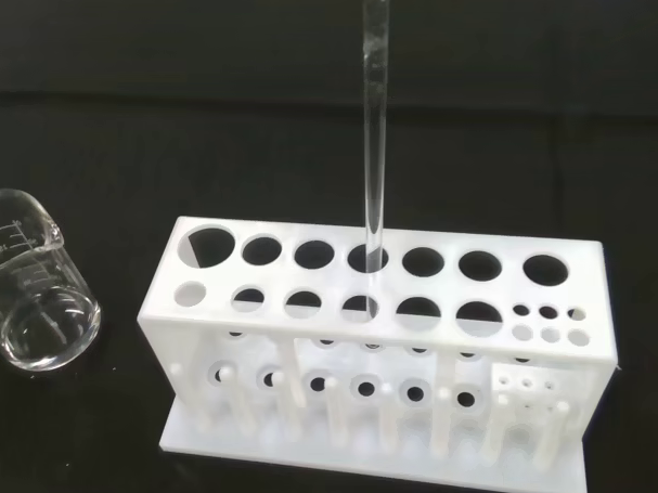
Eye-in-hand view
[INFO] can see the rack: Yes.
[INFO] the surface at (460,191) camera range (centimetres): 49
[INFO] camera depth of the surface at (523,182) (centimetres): 49
